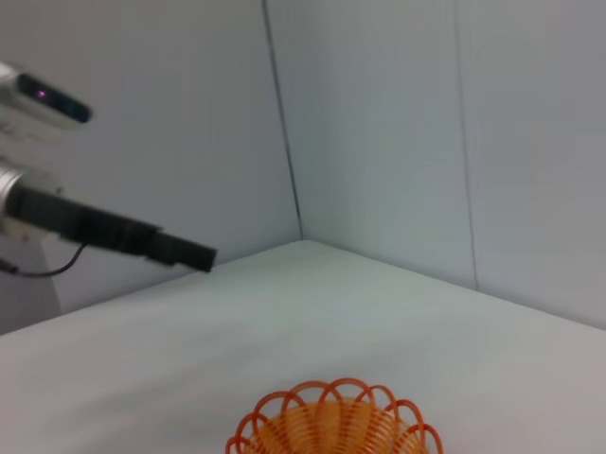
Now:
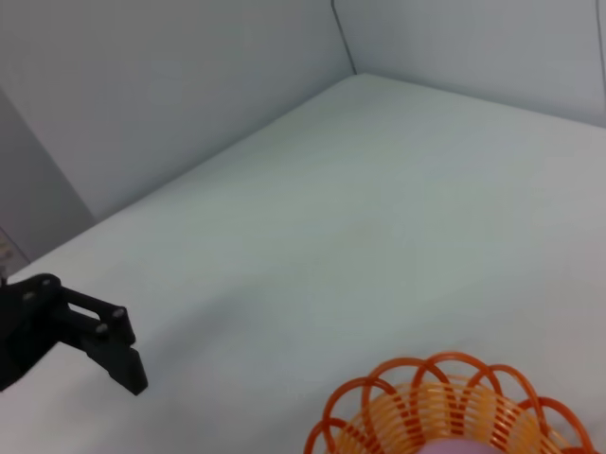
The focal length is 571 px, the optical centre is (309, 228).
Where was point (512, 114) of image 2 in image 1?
[413, 277]
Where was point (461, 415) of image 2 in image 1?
[347, 423]
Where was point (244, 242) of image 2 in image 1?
[196, 334]
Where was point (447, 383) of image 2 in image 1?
[341, 400]
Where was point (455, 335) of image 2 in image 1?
[351, 394]
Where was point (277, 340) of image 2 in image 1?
[217, 393]
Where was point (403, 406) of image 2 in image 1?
[310, 415]
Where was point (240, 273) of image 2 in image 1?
[190, 353]
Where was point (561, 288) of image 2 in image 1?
[426, 372]
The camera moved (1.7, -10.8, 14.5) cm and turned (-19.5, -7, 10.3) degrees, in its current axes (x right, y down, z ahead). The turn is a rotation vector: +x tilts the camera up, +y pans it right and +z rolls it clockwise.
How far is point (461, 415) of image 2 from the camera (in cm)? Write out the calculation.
In image 1: (347, 423)
Lens distortion: small
Corrected for the turn = (347, 423) rotated by (19.5, 7, -10.3) degrees = (431, 208)
Disparity in y = 208 - 415 = -207 px
Pixels from centre = 208 - 228 = -20 px
Depth = (focal length * move down - pixels from centre * move ahead) / disparity = (571 * (-10.8) - (-20) * 14.5) / (-207) = (-6166.8 - (-290)) / (-207) = -5876.8 / (-207) = 28.4 cm
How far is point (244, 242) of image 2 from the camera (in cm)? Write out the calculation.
In image 1: (196, 334)
Lens distortion: small
Corrected for the turn = (196, 334) rotated by (19.5, 7, -10.3) degrees = (271, 150)
Disparity in y = 150 - 242 = -92 px
Pixels from centre = 150 - 228 = -78 px
Depth = (focal length * move down - pixels from centre * move ahead) / disparity = (571 * (-10.8) - (-78) * 14.5) / (-92) = (-6166.8 - (-1131)) / (-92) = -5035.8 / (-92) = 54.7 cm
